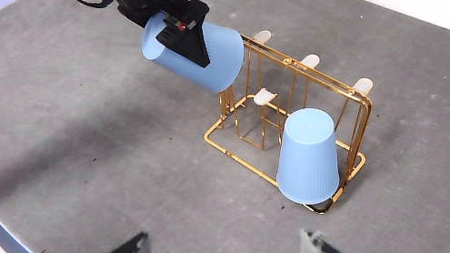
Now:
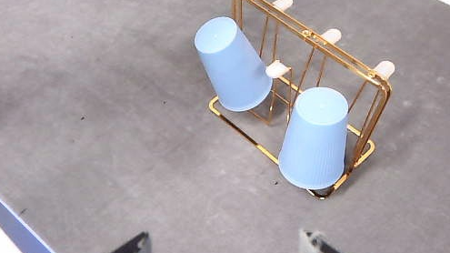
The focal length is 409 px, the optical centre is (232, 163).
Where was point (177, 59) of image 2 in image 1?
[181, 97]
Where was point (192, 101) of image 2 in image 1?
[197, 135]
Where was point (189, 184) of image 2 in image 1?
[199, 214]
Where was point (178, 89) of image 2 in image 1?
[183, 125]
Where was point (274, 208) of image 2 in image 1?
[282, 232]
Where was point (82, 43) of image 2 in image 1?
[91, 89]
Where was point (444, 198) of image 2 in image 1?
[447, 211]
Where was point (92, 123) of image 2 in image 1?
[104, 163]
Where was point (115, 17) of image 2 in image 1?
[121, 63]
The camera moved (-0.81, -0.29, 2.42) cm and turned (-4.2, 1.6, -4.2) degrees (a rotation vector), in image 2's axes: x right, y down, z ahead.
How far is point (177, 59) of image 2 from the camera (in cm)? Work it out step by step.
Same point in image 1: (181, 97)
Lens distortion: small
Corrected for the turn = (181, 97) rotated by (4.2, -1.6, 4.2) degrees = (175, 61)
Parallax in x = 175 - 177 = -2 px, too small to triangulate
Estimated depth ≈ 66.9 cm
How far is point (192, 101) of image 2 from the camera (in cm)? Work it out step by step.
Same point in image 1: (197, 135)
Lens distortion: small
Corrected for the turn = (197, 135) rotated by (4.2, -1.6, 4.2) degrees = (188, 102)
Parallax in x = 188 - 192 = -4 px, too small to triangulate
Estimated depth ≈ 62.3 cm
